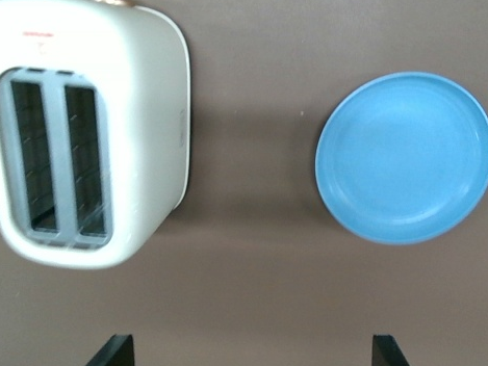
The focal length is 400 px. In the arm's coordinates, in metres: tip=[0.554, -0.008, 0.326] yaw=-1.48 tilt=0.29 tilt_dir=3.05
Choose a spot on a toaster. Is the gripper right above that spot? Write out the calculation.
Toaster: at (78, 134)
Where the gripper would land: (285, 140)
Error right in the picture: about -0.163 m
Error up in the picture: about 0.045 m
Picture right, in the arm's axes = (cos(yaw), sin(yaw)) = (cos(-1.48), sin(-1.48)) = (0.091, -0.996)
Picture up, in the arm's axes = (-sin(yaw), cos(yaw)) = (0.996, 0.091)
Move = error right * picture right + error up * picture up = -0.163 * (0.091, -0.996) + 0.045 * (0.996, 0.091) = (0.030, 0.166) m
Target = tip + move = (0.554, -0.008) + (0.030, 0.166) = (0.584, 0.158) m
Distance to move = sqrt(0.030^2 + 0.166^2) = 0.169 m
Lined up (within 0.02 m)? 0.169 >= 0.02, so no
